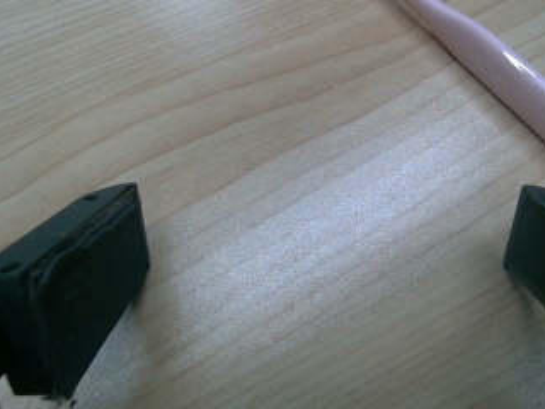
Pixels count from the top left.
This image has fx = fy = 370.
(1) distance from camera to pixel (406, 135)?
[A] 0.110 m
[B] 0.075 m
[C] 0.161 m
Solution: A
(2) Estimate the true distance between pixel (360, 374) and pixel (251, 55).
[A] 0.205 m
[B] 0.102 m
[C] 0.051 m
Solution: B
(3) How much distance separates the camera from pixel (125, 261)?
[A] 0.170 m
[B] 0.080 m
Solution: B
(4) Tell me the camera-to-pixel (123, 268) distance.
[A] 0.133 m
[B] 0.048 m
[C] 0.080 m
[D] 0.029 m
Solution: C
